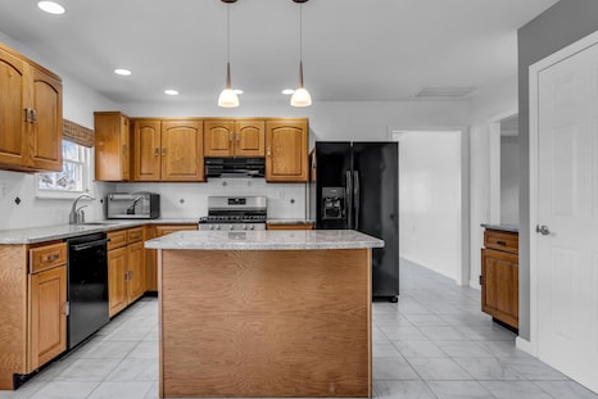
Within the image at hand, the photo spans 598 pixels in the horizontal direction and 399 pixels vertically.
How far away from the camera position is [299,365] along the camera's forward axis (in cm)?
225

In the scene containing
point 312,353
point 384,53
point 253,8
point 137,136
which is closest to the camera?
point 312,353

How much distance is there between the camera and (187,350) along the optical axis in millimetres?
2216

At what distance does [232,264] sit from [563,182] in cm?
225

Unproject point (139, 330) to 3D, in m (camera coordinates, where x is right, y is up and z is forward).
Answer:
(-1.46, -1.19, 3.36)

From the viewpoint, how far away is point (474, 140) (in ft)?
16.9

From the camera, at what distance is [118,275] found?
11.9 feet

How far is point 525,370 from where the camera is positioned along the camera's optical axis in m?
2.69

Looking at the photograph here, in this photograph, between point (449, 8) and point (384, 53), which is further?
point (384, 53)

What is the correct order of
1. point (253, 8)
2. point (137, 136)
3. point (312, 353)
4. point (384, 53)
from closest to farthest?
point (312, 353) → point (253, 8) → point (384, 53) → point (137, 136)

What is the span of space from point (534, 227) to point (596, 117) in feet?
2.85

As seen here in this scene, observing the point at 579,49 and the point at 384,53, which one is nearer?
the point at 579,49

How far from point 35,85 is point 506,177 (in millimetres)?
6153

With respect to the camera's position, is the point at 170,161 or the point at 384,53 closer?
the point at 384,53

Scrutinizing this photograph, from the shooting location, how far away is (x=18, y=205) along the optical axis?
10.0ft

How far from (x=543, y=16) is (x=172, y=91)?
147 inches

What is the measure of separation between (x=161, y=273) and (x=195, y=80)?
267 centimetres

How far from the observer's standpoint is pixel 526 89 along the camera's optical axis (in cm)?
307

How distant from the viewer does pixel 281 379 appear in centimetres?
224

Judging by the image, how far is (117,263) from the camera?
360cm

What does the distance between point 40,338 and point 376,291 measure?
328 centimetres

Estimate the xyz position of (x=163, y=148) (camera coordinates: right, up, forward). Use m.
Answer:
(-1.75, 0.66, 4.81)

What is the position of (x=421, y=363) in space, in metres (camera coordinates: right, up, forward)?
(0.86, -1.17, 2.75)
